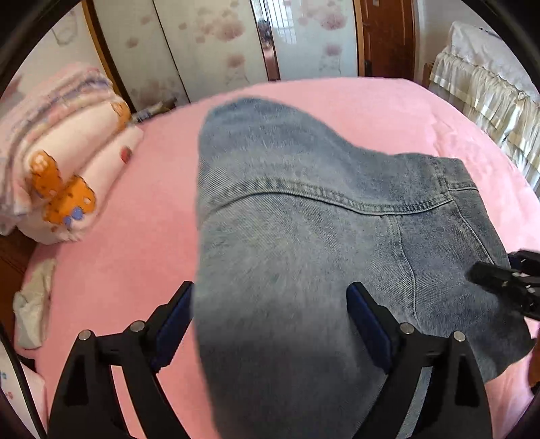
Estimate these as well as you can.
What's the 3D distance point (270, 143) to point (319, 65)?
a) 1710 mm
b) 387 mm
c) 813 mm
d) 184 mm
a

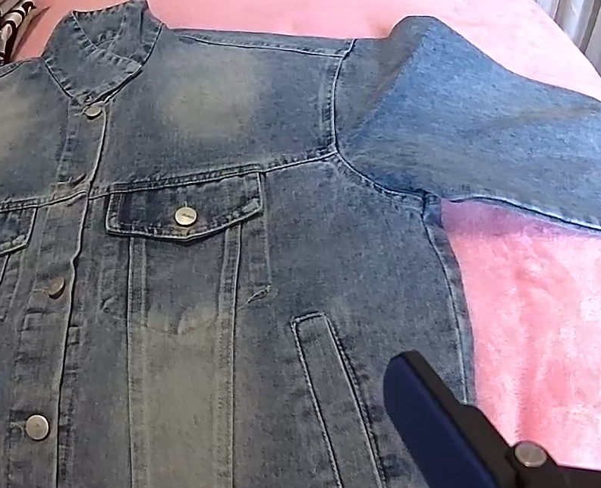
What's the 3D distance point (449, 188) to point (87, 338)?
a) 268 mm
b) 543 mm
a

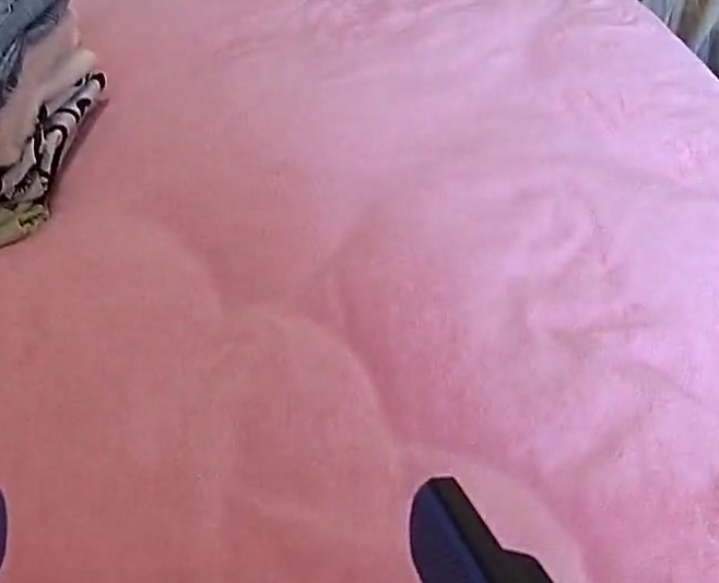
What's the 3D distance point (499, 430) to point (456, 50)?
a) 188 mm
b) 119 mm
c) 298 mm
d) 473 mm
d

